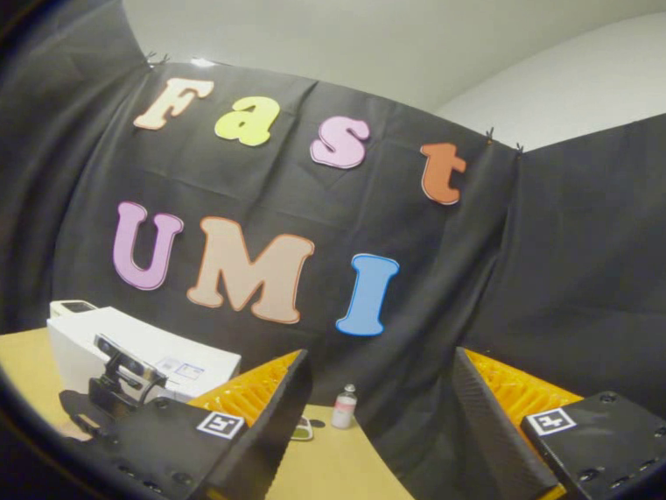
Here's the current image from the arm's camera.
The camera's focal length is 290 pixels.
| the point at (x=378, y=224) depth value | 94.2 cm. |
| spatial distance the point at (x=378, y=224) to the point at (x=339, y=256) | 18.1 cm. |
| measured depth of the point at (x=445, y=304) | 95.5 cm. |
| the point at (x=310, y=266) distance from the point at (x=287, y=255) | 8.5 cm. |
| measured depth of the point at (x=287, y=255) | 90.3 cm. |
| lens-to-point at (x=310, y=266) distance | 91.5 cm. |
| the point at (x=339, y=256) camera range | 92.9 cm. |
